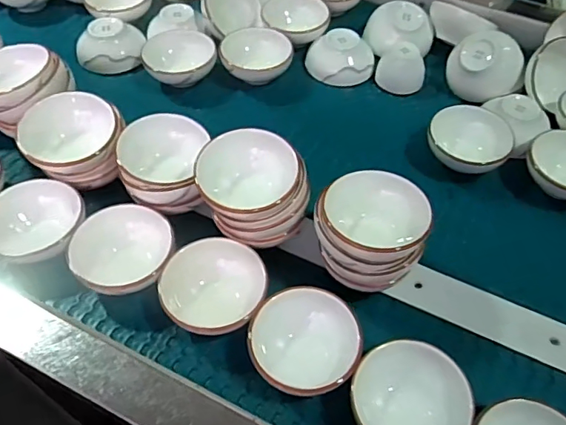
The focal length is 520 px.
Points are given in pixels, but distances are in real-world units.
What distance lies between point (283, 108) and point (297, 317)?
37.2 centimetres

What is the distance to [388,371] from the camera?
1.661 ft

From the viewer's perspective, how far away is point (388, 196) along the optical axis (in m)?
0.53

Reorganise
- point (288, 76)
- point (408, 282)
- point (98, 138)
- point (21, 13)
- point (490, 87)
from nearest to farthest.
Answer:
point (408, 282), point (98, 138), point (490, 87), point (288, 76), point (21, 13)

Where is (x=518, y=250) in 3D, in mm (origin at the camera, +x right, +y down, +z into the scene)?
(362, 58, 778)

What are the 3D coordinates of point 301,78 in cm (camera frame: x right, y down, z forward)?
(3.1, -21.1, 82.3)

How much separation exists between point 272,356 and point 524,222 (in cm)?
43.6

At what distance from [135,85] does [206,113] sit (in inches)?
4.92

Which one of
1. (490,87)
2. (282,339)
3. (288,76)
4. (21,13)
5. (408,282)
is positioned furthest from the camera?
(21,13)

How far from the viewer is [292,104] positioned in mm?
801

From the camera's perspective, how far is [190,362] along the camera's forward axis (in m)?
0.54

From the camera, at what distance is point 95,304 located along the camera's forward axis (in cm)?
57.8

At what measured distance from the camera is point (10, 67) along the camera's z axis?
0.68m

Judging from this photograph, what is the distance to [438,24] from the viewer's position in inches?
32.81

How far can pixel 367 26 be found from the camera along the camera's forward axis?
86.0 cm

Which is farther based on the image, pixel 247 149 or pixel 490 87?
pixel 490 87

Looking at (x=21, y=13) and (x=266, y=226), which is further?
(x=21, y=13)

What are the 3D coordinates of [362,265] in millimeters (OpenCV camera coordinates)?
(79, 53, 509)

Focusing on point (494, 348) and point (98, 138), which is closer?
point (494, 348)

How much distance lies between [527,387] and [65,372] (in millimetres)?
449

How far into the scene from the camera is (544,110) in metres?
0.74

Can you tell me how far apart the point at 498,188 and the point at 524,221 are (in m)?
0.07

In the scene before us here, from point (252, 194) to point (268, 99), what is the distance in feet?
0.86
